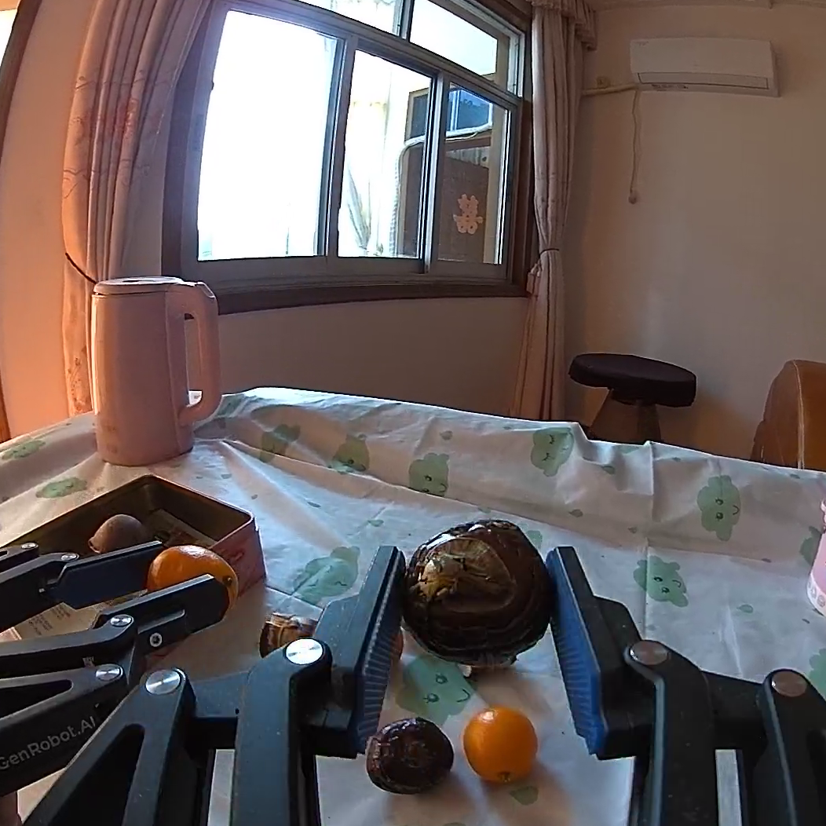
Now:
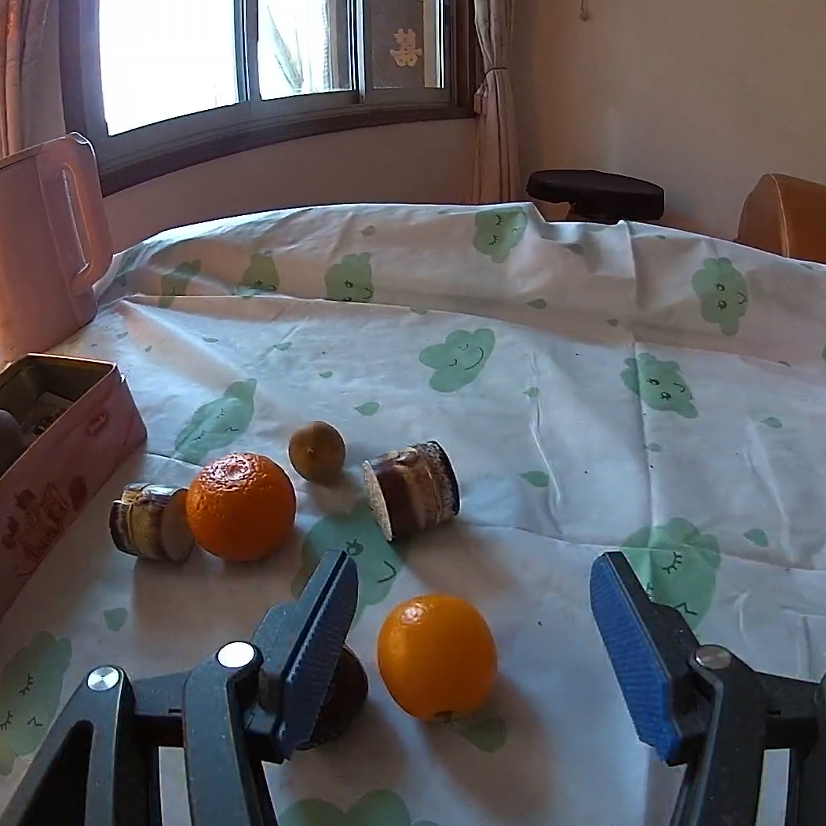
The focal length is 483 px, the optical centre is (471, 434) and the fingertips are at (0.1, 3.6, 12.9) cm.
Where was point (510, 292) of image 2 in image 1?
[556, 501]
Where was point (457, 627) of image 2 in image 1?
[514, 724]
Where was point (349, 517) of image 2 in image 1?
[436, 658]
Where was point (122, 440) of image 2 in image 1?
[250, 573]
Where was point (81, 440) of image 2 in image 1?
[222, 567]
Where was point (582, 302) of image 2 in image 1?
[611, 513]
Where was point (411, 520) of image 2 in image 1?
[484, 664]
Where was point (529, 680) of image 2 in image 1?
[555, 765]
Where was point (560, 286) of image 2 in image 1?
[594, 499]
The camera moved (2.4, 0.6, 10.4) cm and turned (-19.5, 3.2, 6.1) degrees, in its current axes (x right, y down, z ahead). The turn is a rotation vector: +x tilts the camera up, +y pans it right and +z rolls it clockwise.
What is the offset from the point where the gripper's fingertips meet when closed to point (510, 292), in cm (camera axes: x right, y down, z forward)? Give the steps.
Same point in image 1: (556, 501)
Lens distortion: too large to triangulate
Depth by eye ≈ 33.8 cm
Right of the camera ≈ 2.9 cm
Down from the camera ≈ -10.2 cm
From the fingertips = (right, down, depth) - fingertips = (2.9, -10.2, 33.8) - (0.1, 3.6, 12.9) = (2.8, -13.8, 20.9) cm
Would the fingertips close on that exact spot? no
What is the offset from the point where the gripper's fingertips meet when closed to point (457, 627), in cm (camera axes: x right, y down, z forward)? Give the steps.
Same point in image 1: (514, 724)
Lens distortion: too large to triangulate
Depth by eye ≈ 12.8 cm
Right of the camera ≈ -0.4 cm
Down from the camera ≈ 5.4 cm
From the fingertips = (right, down, depth) - fingertips = (-0.4, 5.4, 12.8) - (0.1, 3.6, 12.9) = (-0.5, 1.8, -0.1) cm
Would the fingertips close on that exact spot? maybe
